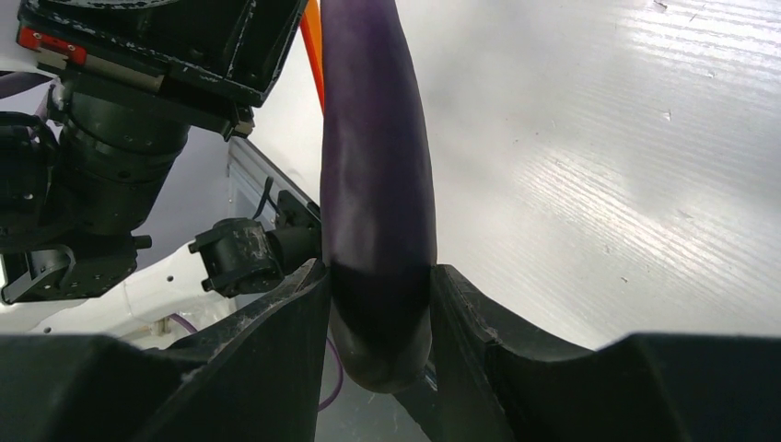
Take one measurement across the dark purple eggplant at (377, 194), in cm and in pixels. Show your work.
Actual size ≈ 4.1 cm
Opposite edges: (321, 197), (433, 192)
Apparent size = sqrt((433 - 321)^2 + (197 - 192)^2) = 112 px
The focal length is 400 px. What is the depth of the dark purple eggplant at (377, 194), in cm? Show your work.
Distance from the camera = focal length * actual size / apparent size = 400 * 4.1 / 112 = 14.6 cm
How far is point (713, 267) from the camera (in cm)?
23.3
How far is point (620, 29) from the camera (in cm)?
24.5
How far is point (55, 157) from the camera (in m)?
0.21
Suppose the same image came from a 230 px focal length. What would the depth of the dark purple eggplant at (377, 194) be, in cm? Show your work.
Distance from the camera = focal length * actual size / apparent size = 230 * 4.1 / 112 = 8.4 cm
